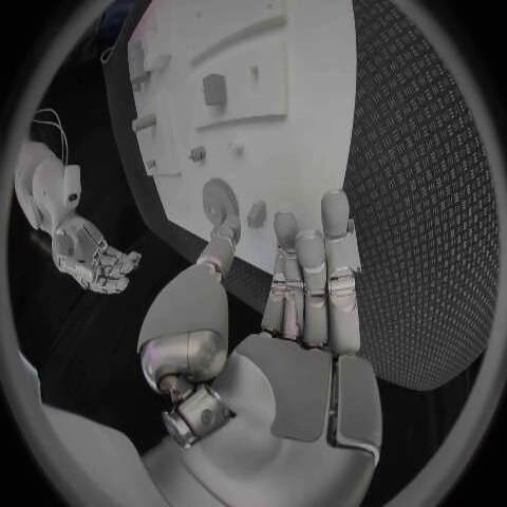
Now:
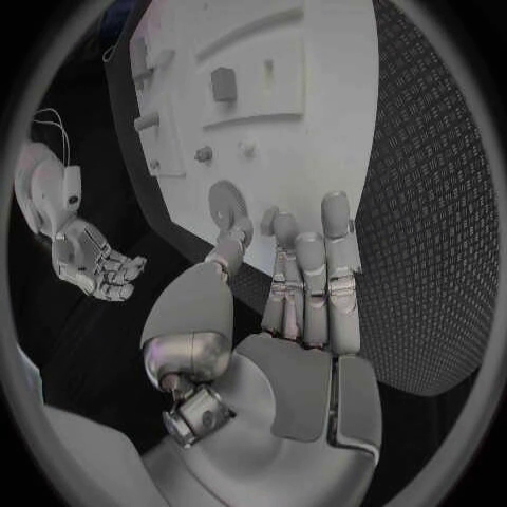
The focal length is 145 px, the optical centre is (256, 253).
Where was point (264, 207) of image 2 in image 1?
[253, 202]
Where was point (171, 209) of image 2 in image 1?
[167, 207]
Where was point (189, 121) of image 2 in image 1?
[184, 123]
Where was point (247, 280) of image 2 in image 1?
[240, 274]
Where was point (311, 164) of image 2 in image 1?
[295, 161]
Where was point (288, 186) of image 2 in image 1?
[275, 182]
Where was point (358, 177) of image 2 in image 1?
[339, 172]
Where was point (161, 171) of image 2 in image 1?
[157, 170]
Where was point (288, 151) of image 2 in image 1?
[274, 150]
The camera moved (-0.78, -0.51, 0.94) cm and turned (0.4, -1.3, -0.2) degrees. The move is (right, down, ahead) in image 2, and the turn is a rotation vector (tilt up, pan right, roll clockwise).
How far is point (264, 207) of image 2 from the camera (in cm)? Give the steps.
In image 1: (253, 202)
Lens distortion: too large to triangulate
Depth ≈ 15.3 cm
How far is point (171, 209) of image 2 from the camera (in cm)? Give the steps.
In image 1: (167, 207)
Lens distortion: too large to triangulate
Depth ≈ 30.7 cm
